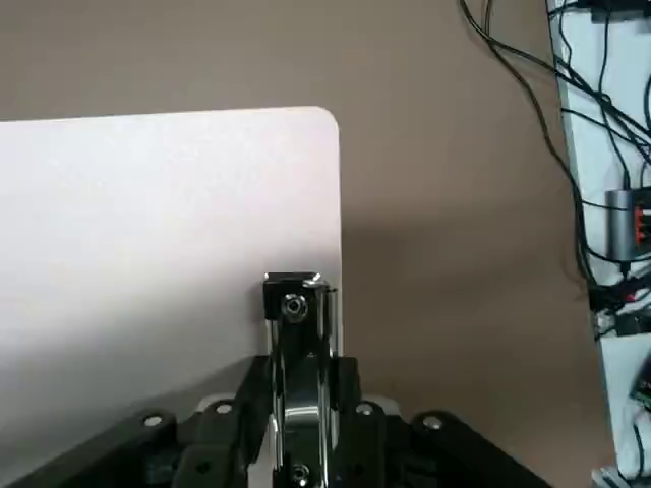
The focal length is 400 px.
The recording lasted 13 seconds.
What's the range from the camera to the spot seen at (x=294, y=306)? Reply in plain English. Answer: Looking through the camera, the spot seen at (x=294, y=306) is about 0.143 m away.
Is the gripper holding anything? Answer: It isn't clear from this view whether the black gripper is holding or touching anything.
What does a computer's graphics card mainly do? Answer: It processes and produces the images shown on the screen.
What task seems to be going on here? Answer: No clear task can be made out.
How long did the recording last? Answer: 13 seconds
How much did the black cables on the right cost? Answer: The photo doesn't show what the cables cost, so I can't tell.
